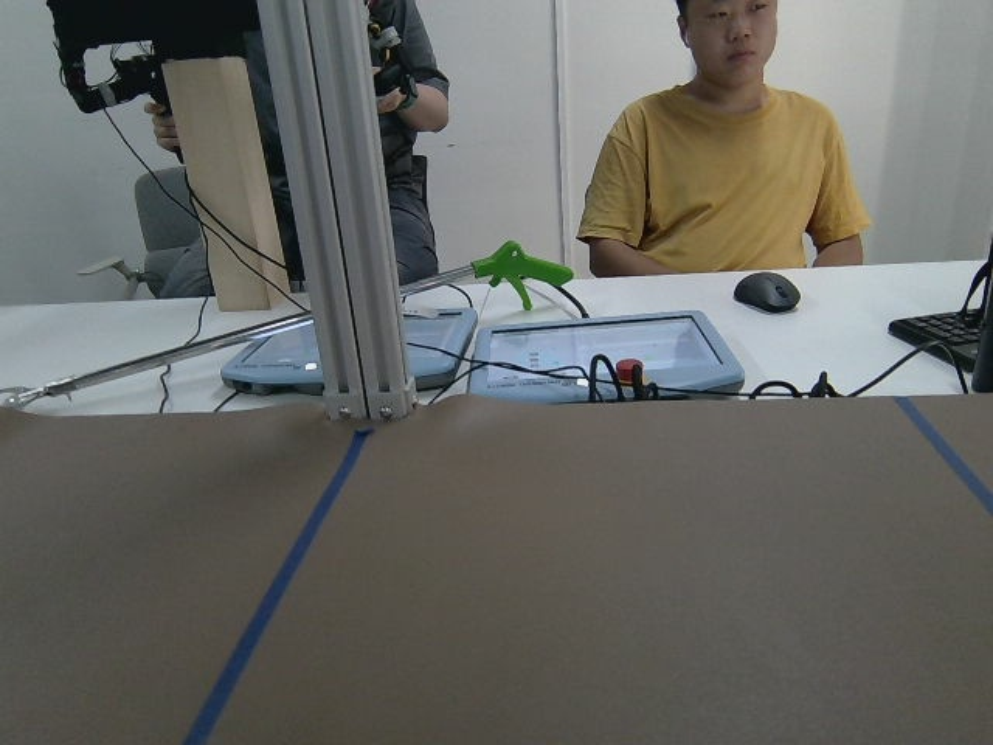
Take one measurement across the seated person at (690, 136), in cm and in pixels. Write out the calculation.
Physical span ≈ 48.1 cm
Edge pixels: (604, 141), (839, 129)
Span in pixels = √((839 - 604)² + (141 - 129)²) = 235 px
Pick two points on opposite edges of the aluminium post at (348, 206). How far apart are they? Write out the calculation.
Physical span ≈ 6.3 cm
Edge pixels: (296, 214), (386, 201)
Span in pixels = √((386 - 296)² + (214 - 201)²) = 91 px
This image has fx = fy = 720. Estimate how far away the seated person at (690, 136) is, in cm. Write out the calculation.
Depth = focal length · physical span / span in pixels = 720 · 48.1 / 235 = 147.4 cm
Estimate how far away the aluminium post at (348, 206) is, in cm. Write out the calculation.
Depth = focal length · physical span / span in pixels = 720 · 6.3 / 91 = 49.8 cm
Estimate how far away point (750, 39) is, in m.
1.316
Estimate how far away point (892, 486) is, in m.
0.433
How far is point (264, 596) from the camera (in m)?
0.385
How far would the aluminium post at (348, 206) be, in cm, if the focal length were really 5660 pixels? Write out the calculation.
Depth = focal length · physical span / span in pixels = 5660 · 6.3 / 91 = 391.8 cm
